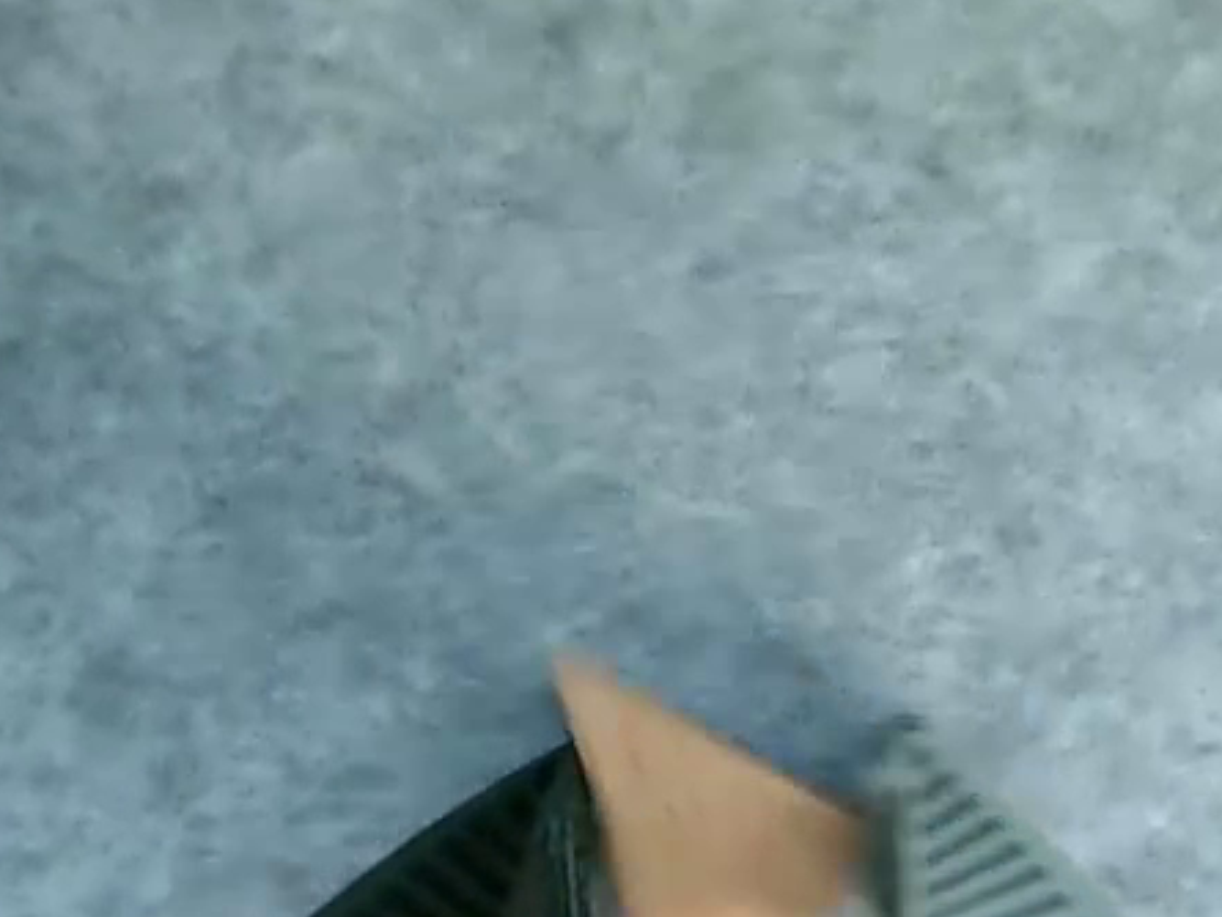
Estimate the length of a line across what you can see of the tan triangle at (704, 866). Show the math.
Physical size ~ 2.5 cm
Edges: (616, 889), (864, 827)
Size in pixels = sqrt((864 - 616)**2 + (889 - 827)**2) = 256 px
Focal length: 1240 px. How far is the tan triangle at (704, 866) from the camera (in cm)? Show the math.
Depth = focal length * physical size / size in pixels = 1240 * 2.5 / 256 = 12.1 cm
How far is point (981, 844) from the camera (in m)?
0.108
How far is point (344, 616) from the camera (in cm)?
11.8
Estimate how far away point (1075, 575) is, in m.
0.122
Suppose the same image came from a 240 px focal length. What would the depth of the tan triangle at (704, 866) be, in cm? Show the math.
Depth = focal length * physical size / size in pixels = 240 * 2.5 / 256 = 2.3 cm
